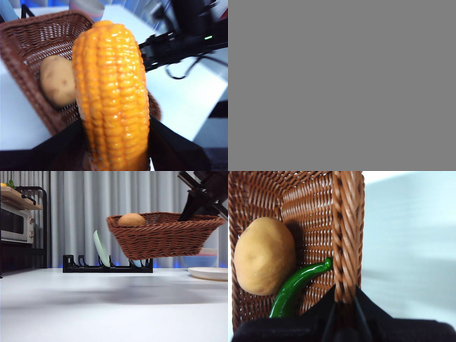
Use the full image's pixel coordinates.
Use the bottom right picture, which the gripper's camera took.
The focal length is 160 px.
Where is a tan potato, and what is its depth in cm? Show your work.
Pixel: (264, 256)
Endpoints: (261, 217), (267, 295)
Size in the image = √((267 − 261)² + (295 − 217)²) = 78 px
Actual size ≈ 8.3 cm
Distance from the camera = focal length × actual size ÷ size in the image = 160 × 8.3 ÷ 78 = 17.0 cm
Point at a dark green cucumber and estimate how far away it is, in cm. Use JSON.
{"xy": [296, 284], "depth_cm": 17.1}
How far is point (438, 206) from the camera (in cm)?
25.8
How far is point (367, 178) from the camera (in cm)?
35.0
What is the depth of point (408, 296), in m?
0.248
